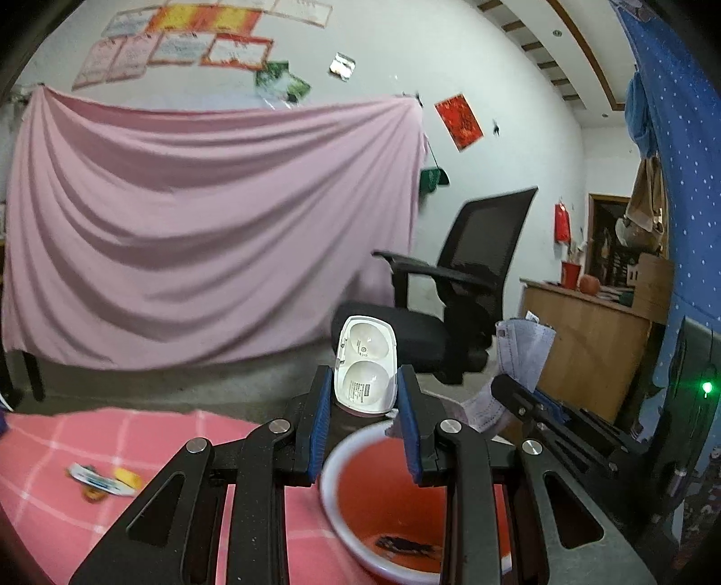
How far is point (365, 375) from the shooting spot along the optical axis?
11.9 centimetres

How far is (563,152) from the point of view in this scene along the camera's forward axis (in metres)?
2.093

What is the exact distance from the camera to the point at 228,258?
0.881 metres

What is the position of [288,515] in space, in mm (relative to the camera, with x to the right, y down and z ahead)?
(-64, 186, 184)

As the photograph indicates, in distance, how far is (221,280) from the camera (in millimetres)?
887

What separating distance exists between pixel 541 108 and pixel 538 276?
5.653 feet

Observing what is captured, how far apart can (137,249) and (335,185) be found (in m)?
0.790

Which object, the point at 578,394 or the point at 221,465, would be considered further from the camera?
the point at 578,394

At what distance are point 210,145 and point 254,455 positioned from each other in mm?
1038

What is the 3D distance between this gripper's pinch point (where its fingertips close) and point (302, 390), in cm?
117.1

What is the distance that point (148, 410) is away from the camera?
2.806 feet

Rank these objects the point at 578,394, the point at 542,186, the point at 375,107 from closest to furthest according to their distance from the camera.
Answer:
the point at 578,394, the point at 375,107, the point at 542,186

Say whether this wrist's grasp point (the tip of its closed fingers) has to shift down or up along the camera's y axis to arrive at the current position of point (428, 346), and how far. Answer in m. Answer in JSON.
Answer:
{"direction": "down", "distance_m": 0.070}

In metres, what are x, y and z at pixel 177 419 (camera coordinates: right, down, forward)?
(-0.235, 0.148, 0.273)

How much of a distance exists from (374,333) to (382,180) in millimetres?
1112

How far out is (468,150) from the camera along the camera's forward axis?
1385mm

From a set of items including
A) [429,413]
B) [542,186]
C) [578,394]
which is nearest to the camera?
[429,413]

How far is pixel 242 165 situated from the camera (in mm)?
832

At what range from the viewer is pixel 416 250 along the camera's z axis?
1.337 metres

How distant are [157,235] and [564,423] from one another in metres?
1.047

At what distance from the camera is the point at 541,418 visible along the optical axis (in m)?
0.121

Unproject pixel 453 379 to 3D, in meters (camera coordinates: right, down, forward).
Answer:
(0.215, 0.179, 0.610)

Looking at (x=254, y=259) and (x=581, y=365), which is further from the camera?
(x=254, y=259)

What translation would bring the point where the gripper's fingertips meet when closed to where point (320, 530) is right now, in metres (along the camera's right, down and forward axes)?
(-0.035, 0.160, 0.046)

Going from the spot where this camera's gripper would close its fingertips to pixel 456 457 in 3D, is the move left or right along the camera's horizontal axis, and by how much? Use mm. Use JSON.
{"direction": "right", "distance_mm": 26}

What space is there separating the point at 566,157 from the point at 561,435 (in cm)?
349.0

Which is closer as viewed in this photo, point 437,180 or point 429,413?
point 429,413
